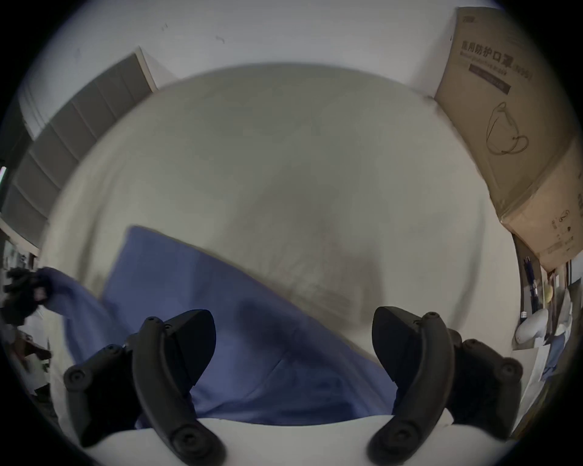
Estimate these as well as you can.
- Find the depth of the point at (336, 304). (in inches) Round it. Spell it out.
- four inches
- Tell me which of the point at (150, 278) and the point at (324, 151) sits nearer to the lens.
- the point at (150, 278)
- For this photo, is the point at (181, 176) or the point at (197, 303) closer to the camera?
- the point at (197, 303)
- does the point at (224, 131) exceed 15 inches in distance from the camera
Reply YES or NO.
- NO
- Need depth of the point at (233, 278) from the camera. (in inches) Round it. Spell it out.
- four inches
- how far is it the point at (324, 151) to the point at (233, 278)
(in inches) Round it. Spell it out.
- six inches
